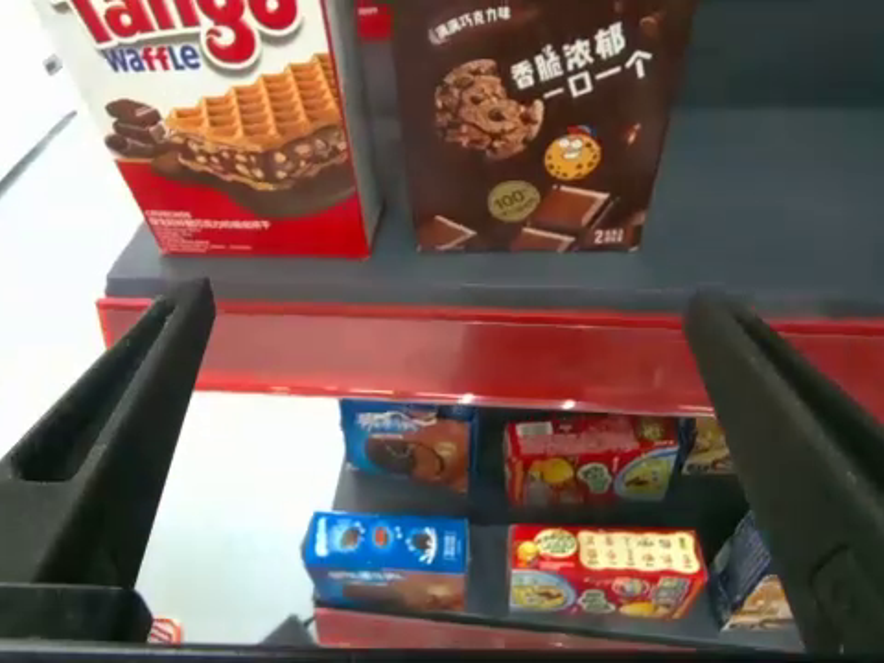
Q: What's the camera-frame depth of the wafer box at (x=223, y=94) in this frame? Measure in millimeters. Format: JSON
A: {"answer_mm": 205}
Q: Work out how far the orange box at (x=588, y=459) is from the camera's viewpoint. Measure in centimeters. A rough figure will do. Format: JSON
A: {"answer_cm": 53}
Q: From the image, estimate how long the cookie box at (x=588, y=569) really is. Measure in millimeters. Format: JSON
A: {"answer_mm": 147}
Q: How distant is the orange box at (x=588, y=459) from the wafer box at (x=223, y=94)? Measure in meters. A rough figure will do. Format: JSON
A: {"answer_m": 0.44}
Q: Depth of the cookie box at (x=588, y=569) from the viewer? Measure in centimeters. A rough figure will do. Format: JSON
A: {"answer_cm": 47}
